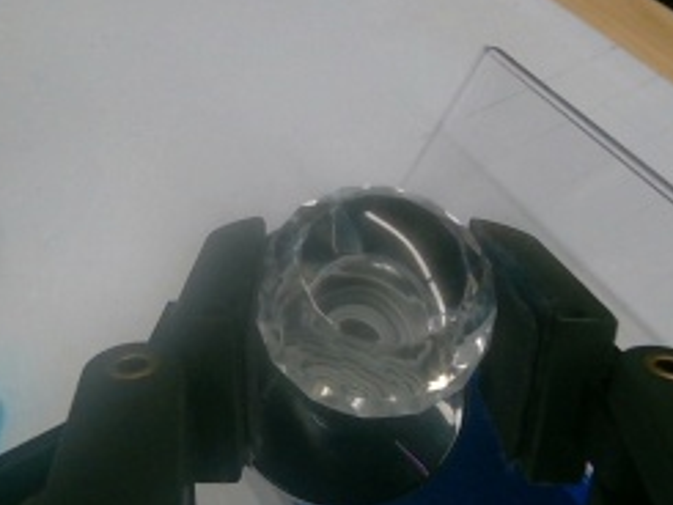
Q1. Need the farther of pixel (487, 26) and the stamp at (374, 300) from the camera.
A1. pixel (487, 26)

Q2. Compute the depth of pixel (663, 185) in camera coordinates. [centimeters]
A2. 29.6

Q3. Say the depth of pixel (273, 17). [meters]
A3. 0.346

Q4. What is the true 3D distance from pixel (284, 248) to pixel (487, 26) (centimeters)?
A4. 31.6

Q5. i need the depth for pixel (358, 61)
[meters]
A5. 0.330

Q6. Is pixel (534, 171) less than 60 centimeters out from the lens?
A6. yep

